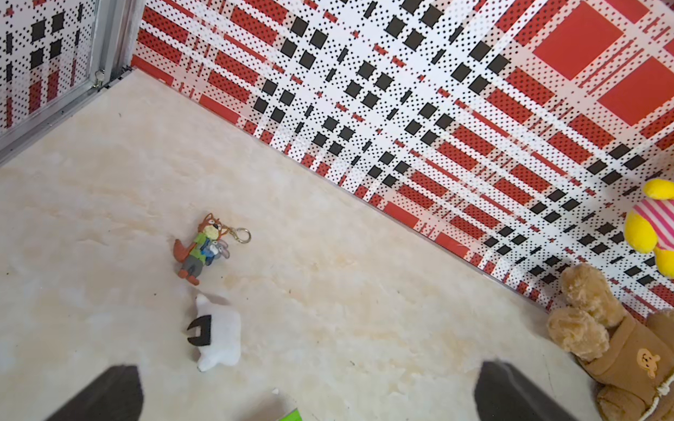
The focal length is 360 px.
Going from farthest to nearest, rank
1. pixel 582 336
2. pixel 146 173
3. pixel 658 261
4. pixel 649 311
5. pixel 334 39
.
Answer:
pixel 649 311 > pixel 582 336 > pixel 658 261 > pixel 334 39 > pixel 146 173

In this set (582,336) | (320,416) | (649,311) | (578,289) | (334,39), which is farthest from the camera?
(649,311)

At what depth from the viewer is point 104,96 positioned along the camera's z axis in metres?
0.438

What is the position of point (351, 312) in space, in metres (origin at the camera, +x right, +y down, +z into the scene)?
(0.015, 0.116, 0.470)

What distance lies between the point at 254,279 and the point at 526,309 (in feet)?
1.747

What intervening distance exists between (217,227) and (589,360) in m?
0.622

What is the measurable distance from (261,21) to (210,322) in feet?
1.229

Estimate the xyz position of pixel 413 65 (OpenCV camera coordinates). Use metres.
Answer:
(0.105, -0.192, 0.509)

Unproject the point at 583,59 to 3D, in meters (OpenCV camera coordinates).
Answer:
(0.312, -0.183, 0.482)

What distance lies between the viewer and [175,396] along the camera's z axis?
30.5cm

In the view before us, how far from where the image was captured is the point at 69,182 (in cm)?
35.1

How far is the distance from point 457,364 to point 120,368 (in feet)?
1.650

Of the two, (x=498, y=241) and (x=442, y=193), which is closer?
(x=442, y=193)

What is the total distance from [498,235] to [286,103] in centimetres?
44.3

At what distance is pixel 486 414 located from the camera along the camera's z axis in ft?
0.330

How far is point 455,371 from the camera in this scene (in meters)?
0.512

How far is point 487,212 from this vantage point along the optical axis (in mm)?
671

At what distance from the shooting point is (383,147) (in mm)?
606

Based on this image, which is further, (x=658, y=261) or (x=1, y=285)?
(x=658, y=261)

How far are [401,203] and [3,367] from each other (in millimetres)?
569

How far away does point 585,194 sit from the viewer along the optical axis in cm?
62.2

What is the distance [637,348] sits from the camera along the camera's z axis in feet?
2.111

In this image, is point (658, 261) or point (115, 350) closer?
point (115, 350)
